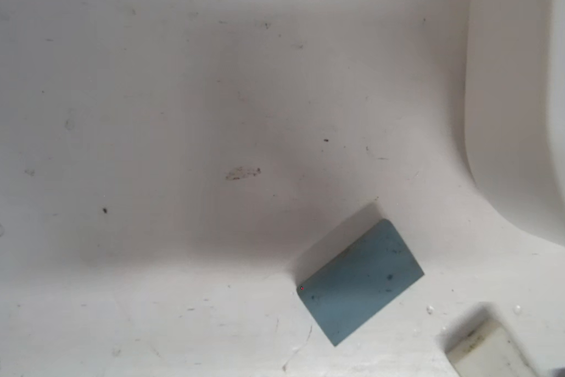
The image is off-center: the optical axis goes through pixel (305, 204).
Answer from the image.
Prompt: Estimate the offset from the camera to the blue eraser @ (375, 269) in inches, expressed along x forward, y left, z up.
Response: [5.5, -1.0, -0.9]

